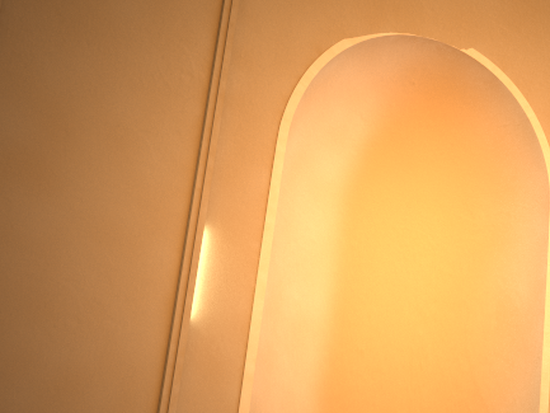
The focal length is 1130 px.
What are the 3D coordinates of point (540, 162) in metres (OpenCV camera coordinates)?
(0.88, -0.15, 3.66)

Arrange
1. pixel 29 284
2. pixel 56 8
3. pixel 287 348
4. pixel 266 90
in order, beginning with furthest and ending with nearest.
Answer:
pixel 287 348
pixel 266 90
pixel 56 8
pixel 29 284

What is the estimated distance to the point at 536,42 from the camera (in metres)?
3.77

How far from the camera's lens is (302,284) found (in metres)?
3.73

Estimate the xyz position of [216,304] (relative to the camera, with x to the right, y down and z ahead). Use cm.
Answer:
(-16, 27, 318)

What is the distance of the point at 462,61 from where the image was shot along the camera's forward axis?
3739 millimetres

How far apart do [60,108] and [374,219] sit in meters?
1.28

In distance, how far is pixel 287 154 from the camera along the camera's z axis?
12.1ft

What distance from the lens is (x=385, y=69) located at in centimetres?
381

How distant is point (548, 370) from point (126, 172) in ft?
4.61

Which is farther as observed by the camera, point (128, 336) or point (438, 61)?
point (438, 61)

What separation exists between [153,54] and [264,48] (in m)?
0.36

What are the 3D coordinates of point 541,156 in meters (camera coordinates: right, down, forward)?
(0.88, -0.17, 3.65)

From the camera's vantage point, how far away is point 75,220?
304 centimetres

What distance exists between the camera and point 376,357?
3.79m

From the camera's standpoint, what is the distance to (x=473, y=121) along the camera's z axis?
3867mm

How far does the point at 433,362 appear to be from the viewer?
376 centimetres

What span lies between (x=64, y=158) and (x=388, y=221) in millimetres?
1301

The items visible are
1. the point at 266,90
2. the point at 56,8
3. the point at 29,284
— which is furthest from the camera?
the point at 266,90

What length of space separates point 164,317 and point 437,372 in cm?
109

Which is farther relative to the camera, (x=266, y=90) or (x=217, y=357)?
(x=266, y=90)

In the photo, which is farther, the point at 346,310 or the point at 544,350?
the point at 346,310

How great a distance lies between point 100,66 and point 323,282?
3.56ft
